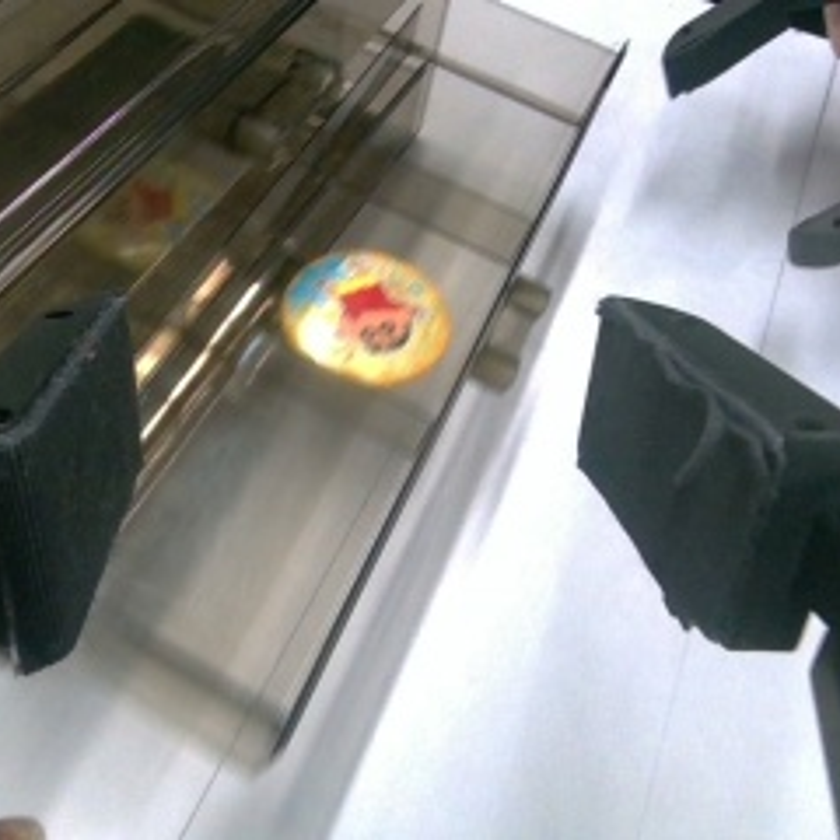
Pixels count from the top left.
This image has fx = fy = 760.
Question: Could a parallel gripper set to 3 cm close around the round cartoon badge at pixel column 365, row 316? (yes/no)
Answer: No

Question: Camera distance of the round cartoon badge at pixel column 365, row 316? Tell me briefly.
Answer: 19.6 cm, roughly.

